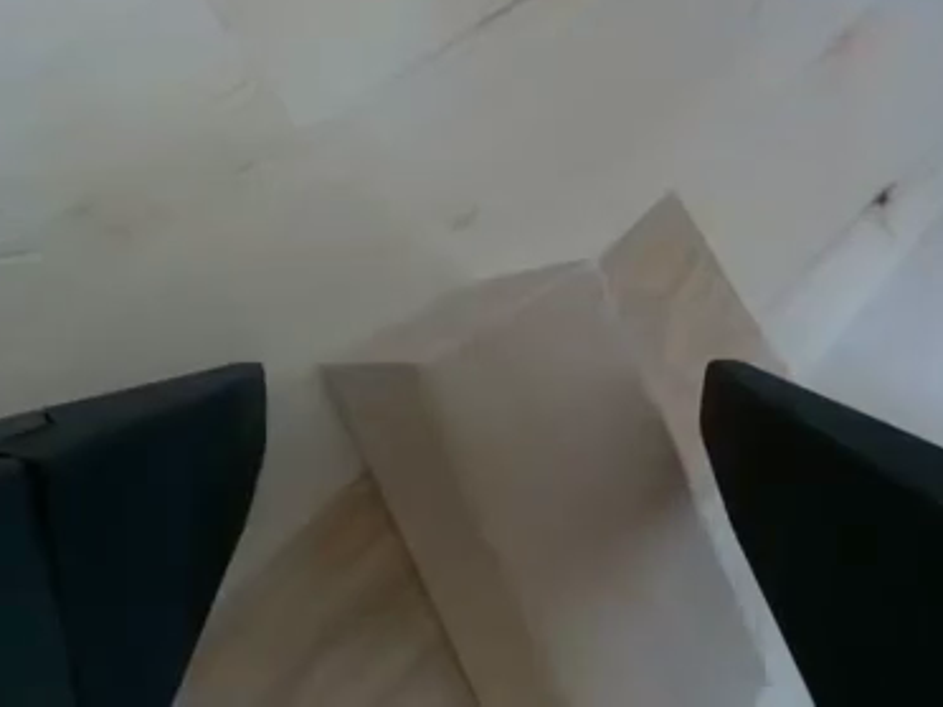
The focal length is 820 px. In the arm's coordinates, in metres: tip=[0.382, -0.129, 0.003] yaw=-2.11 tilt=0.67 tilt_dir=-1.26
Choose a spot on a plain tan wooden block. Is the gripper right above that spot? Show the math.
Plain tan wooden block: pixel (556, 480)
Where the gripper would land: (474, 401)
Error right in the picture ≈ 0.006 m
Error up in the picture ≈ -0.009 m
Picture right, in the arm's axes = (cos(yaw), sin(yaw)) = (cos(-2.11), sin(-2.11)) = (-0.513, -0.858)
Picture up, in the arm's axes = (-sin(yaw), cos(yaw)) = (0.858, -0.513)
Move = error right * picture right + error up * picture up = 0.006 * (-0.513, -0.858) + (-0.009) * (0.858, -0.513) = (-0.011, -0.001) m
Target = tip + move = (0.382, -0.129) + (-0.011, -0.001) = (0.371, -0.130) m
Distance to move = sqrt((-0.011)^2 + (-0.001)^2) = 0.011 m
Lined up (within 0.02 m)? 0.011 < 0.02, so yes
